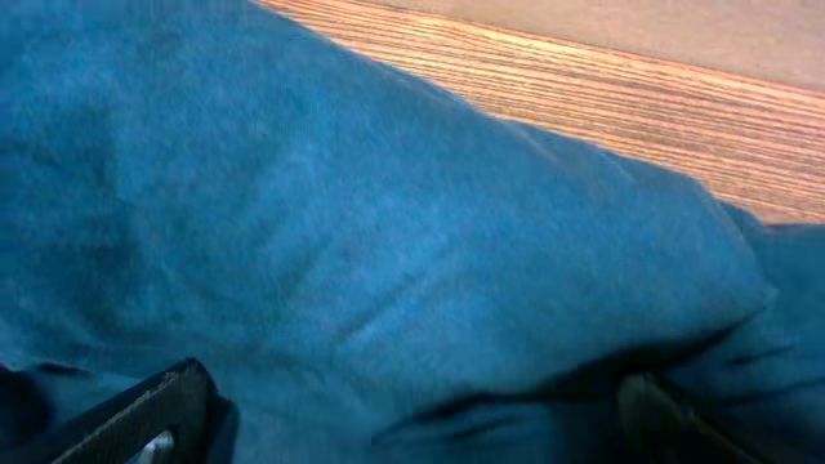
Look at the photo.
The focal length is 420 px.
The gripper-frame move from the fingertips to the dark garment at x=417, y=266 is 2 mm to the right, 27 mm up and 5 mm forward.
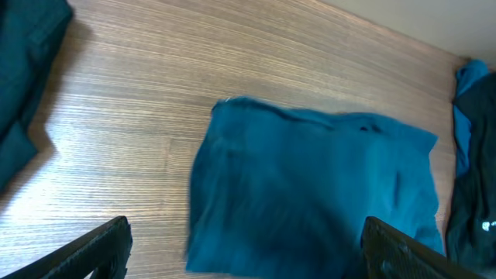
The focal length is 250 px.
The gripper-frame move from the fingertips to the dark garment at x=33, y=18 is 207 mm to the left, 71 mm up and 196 mm forward.
